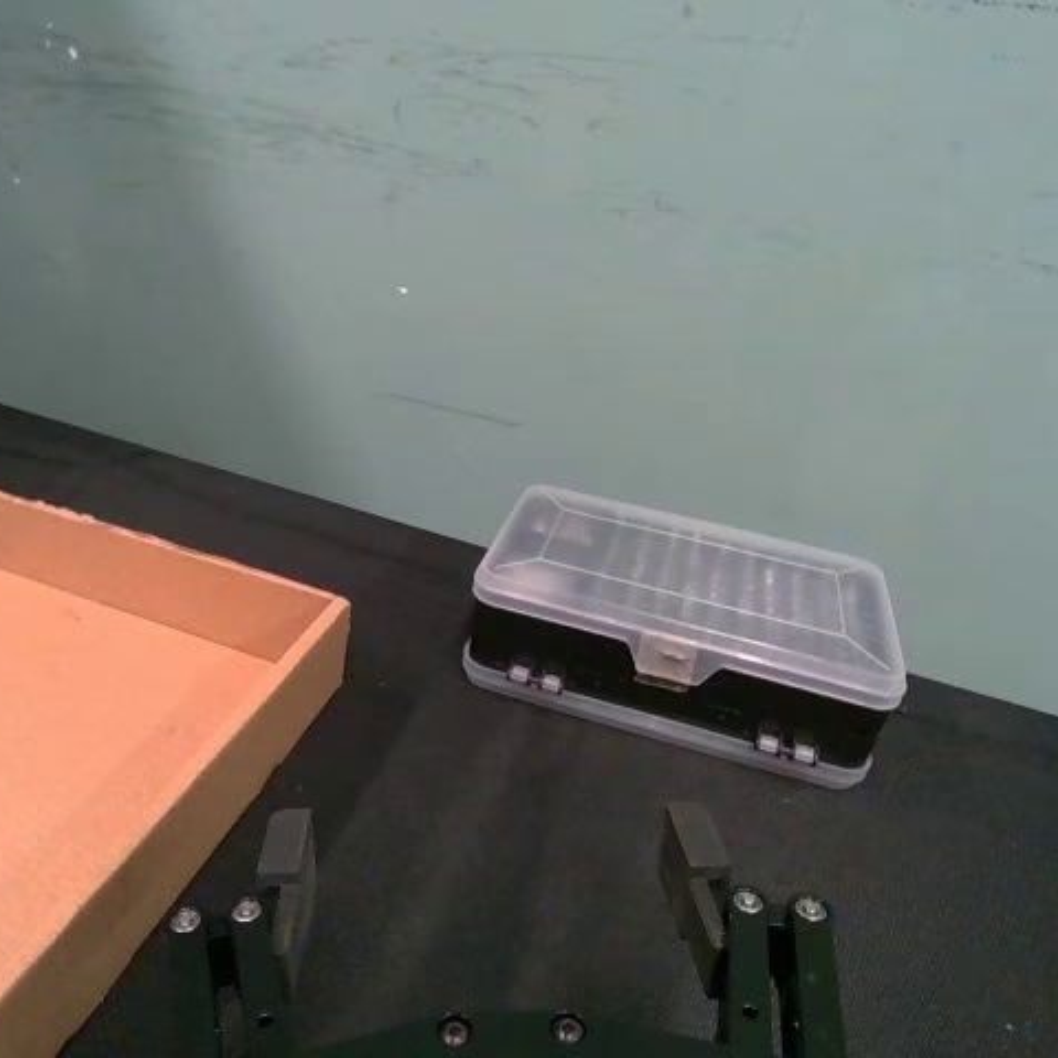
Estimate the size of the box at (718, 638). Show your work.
True size ~ 15.3 cm
Edge pixels: (476, 573), (904, 689)
Apparent size = sqrt((904 - 476)**2 + (689 - 573)**2) = 443 px
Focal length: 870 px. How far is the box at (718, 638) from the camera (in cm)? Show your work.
Depth = focal length * true size / apparent size = 870 * 15.3 / 443 = 30.0 cm
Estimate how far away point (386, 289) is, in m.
0.701
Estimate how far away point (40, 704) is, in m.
0.313
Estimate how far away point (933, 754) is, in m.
0.335
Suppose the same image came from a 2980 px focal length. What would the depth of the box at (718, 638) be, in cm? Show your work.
Depth = focal length * true size / apparent size = 2980 * 15.3 / 443 = 102.9 cm
